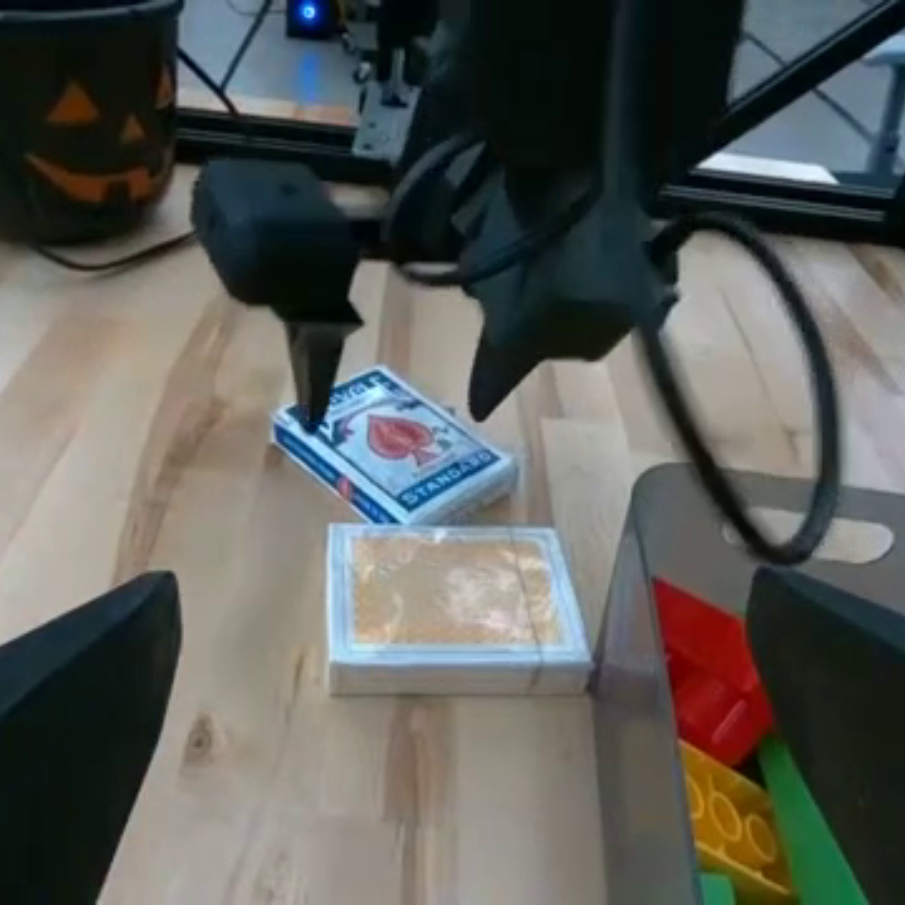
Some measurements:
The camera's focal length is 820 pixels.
- How much length does the orange card box have? No need to be exact. Write numbers in words.
- Four inches
- What's the depth to the orange card box? No need to be exact. Write numbers in words.
- Twelve inches
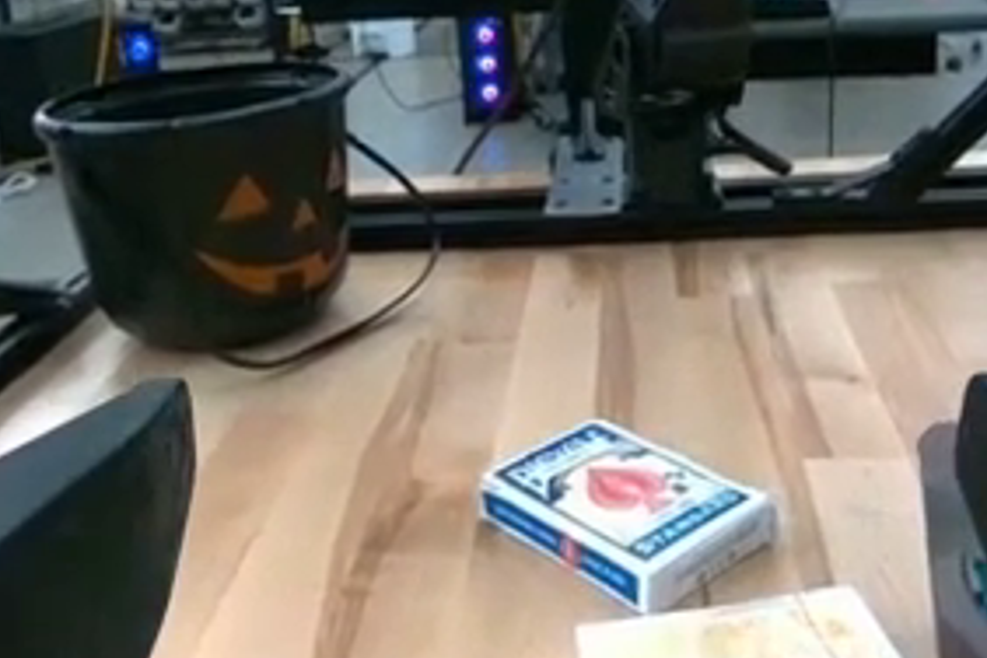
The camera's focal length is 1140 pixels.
- How much length does the cards have? No need to be exact. Write numbers in words.
- Four inches
- What's the depth to the cards? No need to be exact. Write numbers in words.
- Sixteen inches
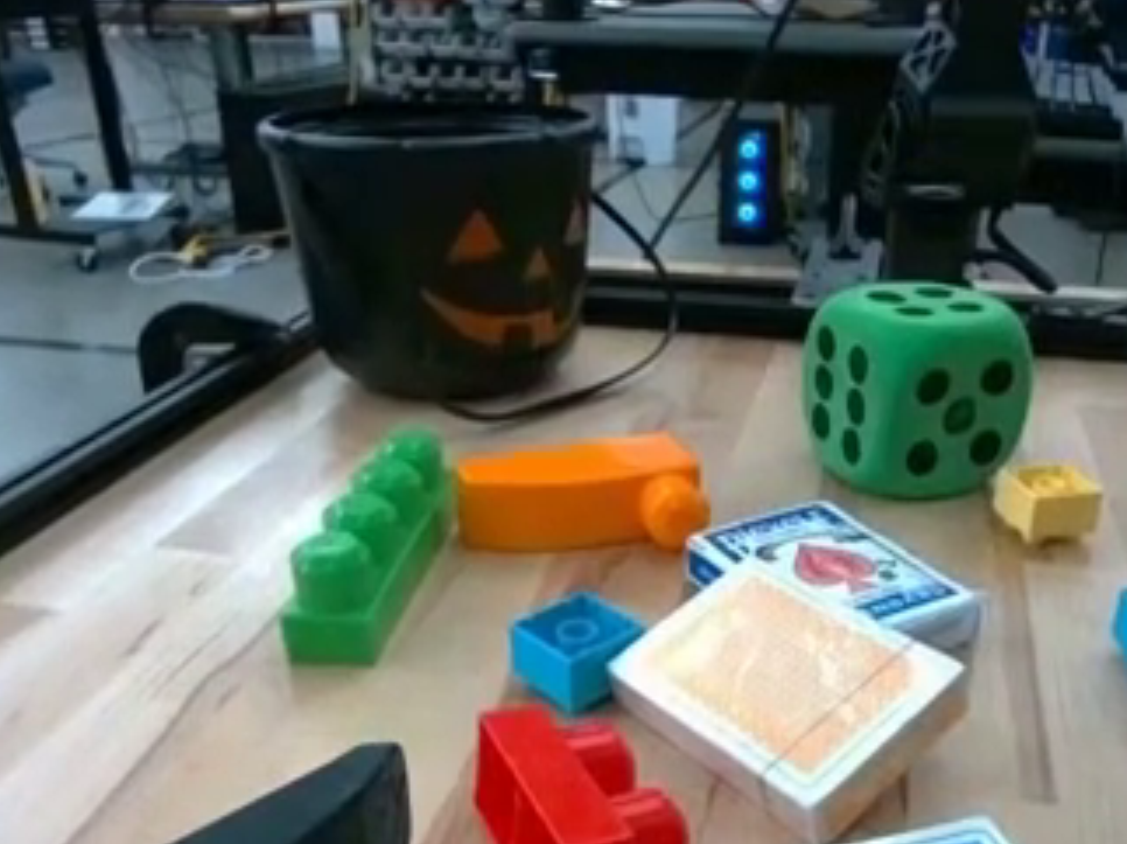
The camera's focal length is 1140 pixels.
- What's the depth to the yellow block near (1051, 499)? No need to be exact. Write numbers in words.
- Nineteen inches
